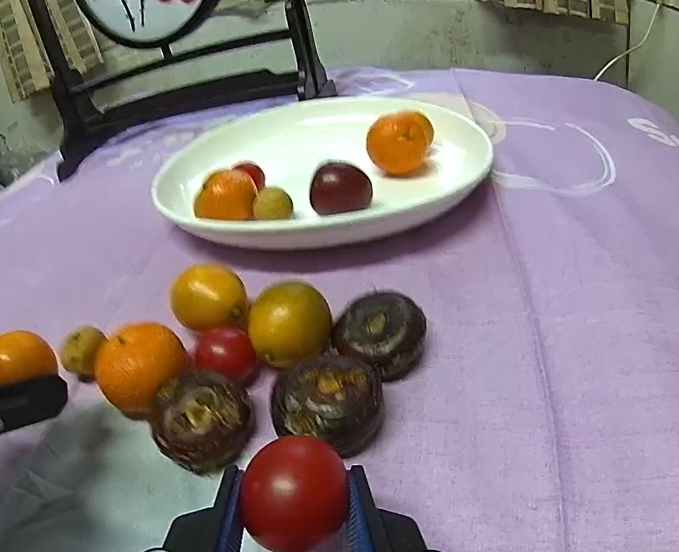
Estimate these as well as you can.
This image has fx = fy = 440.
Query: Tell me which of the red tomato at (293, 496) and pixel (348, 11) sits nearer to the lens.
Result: the red tomato at (293, 496)
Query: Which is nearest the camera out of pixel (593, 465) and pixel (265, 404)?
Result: pixel (593, 465)
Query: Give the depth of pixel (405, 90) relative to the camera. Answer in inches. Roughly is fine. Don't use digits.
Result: nineteen inches
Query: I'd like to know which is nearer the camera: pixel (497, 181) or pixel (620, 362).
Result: pixel (620, 362)
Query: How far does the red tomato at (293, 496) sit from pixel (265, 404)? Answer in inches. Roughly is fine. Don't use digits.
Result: four inches
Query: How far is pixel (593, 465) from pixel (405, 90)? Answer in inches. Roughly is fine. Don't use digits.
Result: eighteen inches
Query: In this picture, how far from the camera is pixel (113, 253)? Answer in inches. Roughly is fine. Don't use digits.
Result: twelve inches
